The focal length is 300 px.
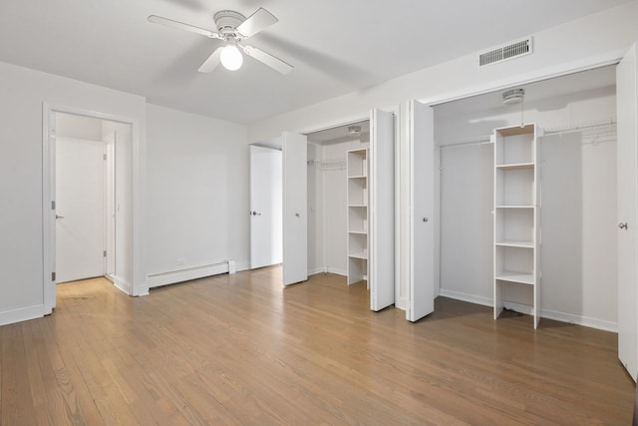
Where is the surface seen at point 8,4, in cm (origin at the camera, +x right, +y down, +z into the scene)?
(-213, -143, 208)

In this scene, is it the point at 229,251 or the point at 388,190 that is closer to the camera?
the point at 388,190

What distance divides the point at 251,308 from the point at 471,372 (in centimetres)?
220

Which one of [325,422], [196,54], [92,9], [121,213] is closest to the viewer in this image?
[325,422]

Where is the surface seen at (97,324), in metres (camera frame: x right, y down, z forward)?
(-2.14, 1.08, 2.92)

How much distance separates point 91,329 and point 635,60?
4.58 metres

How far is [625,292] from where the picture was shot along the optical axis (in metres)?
2.03

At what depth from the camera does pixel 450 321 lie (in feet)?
9.79

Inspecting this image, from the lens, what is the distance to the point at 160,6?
2.11 meters

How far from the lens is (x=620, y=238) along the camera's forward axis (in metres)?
2.11

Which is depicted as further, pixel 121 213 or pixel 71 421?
pixel 121 213

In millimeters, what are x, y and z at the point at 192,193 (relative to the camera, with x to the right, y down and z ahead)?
(-1951, -309, 4691)

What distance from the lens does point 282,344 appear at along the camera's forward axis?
2.50 m

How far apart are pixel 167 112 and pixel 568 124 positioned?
4905 mm

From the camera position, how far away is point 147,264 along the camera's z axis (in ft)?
13.4

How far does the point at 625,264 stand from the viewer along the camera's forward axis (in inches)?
79.2

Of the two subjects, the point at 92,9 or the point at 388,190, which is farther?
the point at 388,190

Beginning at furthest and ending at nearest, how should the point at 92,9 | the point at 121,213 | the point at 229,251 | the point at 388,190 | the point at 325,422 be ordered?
1. the point at 229,251
2. the point at 121,213
3. the point at 388,190
4. the point at 92,9
5. the point at 325,422

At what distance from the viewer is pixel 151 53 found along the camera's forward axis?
9.05ft

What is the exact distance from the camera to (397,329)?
2.79 metres

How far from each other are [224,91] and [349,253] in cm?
273

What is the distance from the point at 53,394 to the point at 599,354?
378 cm

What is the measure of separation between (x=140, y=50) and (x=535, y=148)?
3695 mm
